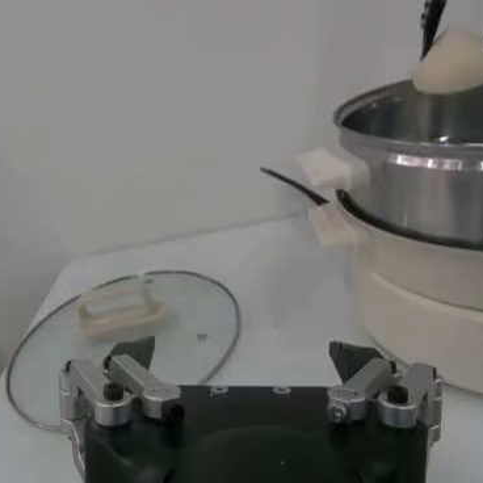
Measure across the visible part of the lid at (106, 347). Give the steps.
Actual size: about 27.7 cm
Endpoints: (6, 380), (236, 305)
Apparent size = sqrt((236 - 6)^2 + (380 - 305)^2) = 242 px
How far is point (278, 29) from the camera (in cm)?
60.0
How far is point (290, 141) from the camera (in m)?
0.671
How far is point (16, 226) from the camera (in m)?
0.715
